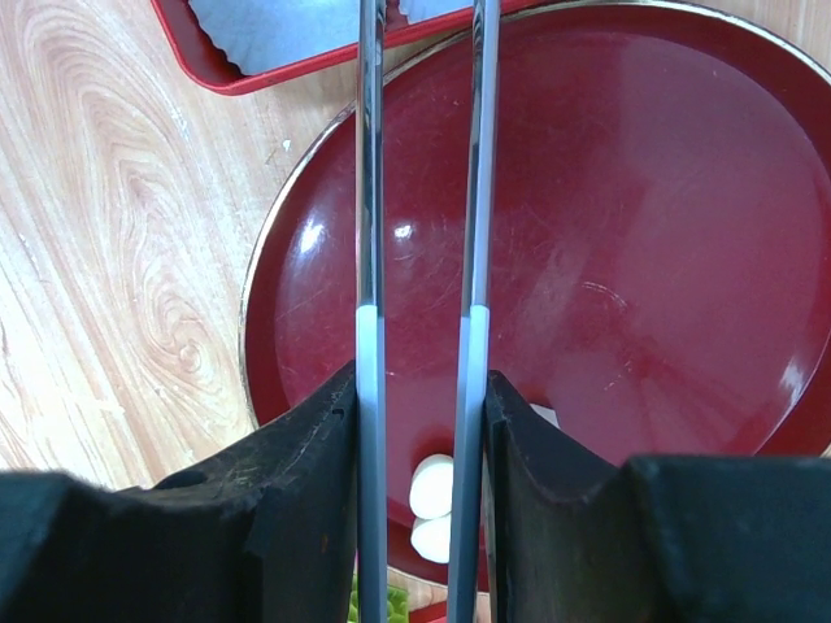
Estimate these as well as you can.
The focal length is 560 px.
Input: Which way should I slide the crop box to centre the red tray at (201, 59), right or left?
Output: left
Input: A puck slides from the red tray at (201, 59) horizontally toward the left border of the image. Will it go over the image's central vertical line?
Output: no
